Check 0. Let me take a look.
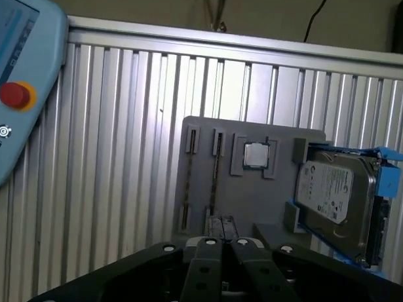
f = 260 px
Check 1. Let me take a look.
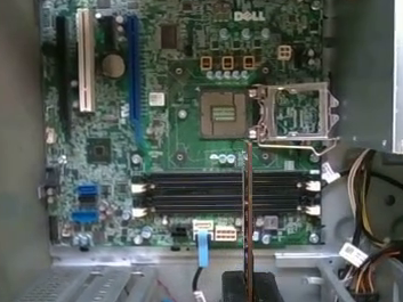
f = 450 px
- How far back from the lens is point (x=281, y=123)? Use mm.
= 394
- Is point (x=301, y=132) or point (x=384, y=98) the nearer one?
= point (x=384, y=98)
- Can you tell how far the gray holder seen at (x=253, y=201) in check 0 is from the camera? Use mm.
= 372
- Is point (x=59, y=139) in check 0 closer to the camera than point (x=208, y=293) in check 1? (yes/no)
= Yes
